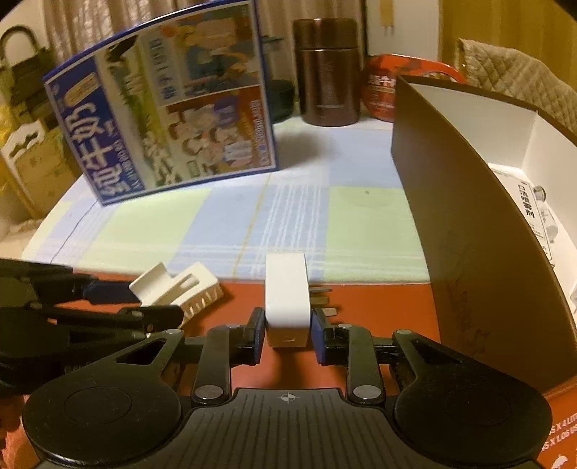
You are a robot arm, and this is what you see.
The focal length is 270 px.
how much behind point [435, 77] is point [360, 79]
It's 6.1 cm deeper.
Is point [265, 184] nearer to the camera than point [455, 377], or the other way round?
I'd say point [455, 377].
Range to point [259, 333]?
Close to 11.0 cm.
is point [444, 237] further away than 10 cm from cam
Yes
How far would I have to move to get from point [259, 333] to point [399, 307] in a straight line?
Around 13.0 cm, point to point.
Any idea how far point [265, 184] is from point [444, 237]?
It's about 21.3 cm.
Distance of point [399, 307] from the lens?
Close to 19.4 cm.
how far between point [360, 79] and point [435, 77]
About 13.3 cm apart.
